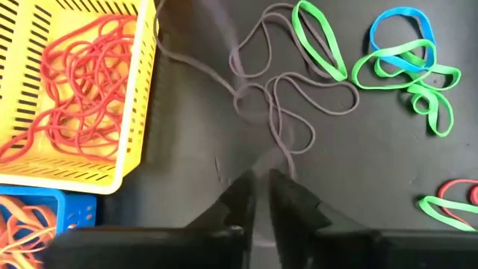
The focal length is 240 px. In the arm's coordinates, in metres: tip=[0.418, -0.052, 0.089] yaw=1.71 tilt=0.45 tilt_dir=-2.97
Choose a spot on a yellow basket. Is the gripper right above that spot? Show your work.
Yellow basket: pixel (37, 21)
Where the gripper would land: (255, 170)
Offset right in the image ≈ -0.177 m
Offset up in the image ≈ 0.121 m
Image right, in the arm's axes = (cos(yaw), sin(yaw)) = (cos(1.71), sin(1.71)) = (-0.139, 0.990)
Image up, in the arm's axes = (-sin(yaw), cos(yaw)) = (-0.990, -0.139)
Move = offset right * image right + offset up * image up = -0.177 * (-0.139, 0.990) + 0.121 * (-0.990, -0.139) = (-0.095, -0.192) m
New position = tip + move = (0.418, -0.052) + (-0.095, -0.192) = (0.323, -0.244) m
Length of the move = sqrt((-0.095)^2 + (-0.192)^2) = 0.214 m
Lined up (within 0.02 m)? 0.214 >= 0.02, so no
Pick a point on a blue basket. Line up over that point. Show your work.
Blue basket: pixel (73, 206)
Where the gripper would land: (255, 170)
Offset right in the image ≈ -0.121 m
Offset up in the image ≈ -0.021 m
Image right, in the arm's axes = (cos(yaw), sin(yaw)) = (cos(1.71), sin(1.71)) = (-0.139, 0.990)
Image up, in the arm's axes = (-sin(yaw), cos(yaw)) = (-0.990, -0.139)
Move = offset right * image right + offset up * image up = -0.121 * (-0.139, 0.990) + (-0.021) * (-0.990, -0.139) = (0.038, -0.117) m
New position = tip + move = (0.418, -0.052) + (0.038, -0.117) = (0.456, -0.169) m
Length of the move = sqrt(0.038^2 + (-0.117)^2) = 0.123 m
Already lined up (within 0.02 m)? 0.123 >= 0.02, so no
